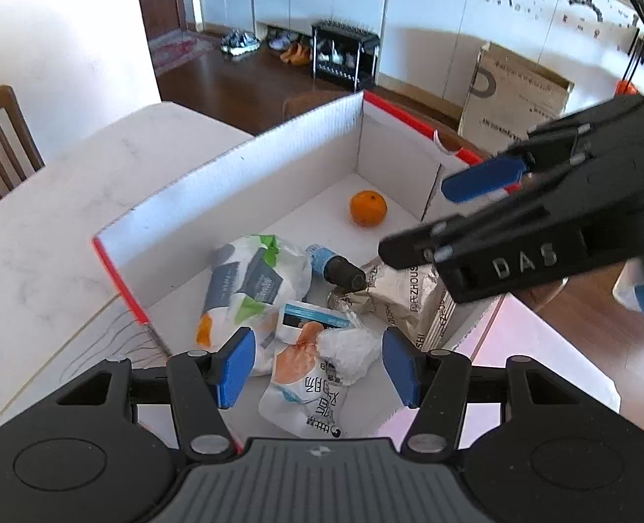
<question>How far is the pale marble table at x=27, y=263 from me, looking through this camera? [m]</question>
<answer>0.325 m.</answer>
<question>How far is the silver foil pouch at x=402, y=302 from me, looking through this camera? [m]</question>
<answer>0.280 m.</answer>
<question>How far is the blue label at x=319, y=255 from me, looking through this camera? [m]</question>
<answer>0.312 m.</answer>
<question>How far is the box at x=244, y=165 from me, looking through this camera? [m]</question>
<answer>0.288 m.</answer>
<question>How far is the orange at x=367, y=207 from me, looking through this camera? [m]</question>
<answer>0.350 m.</answer>
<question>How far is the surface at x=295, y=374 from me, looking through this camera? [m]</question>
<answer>0.257 m.</answer>
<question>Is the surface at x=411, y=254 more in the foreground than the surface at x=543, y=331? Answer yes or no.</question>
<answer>Yes.</answer>
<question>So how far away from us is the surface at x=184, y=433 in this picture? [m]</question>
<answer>0.063 m.</answer>
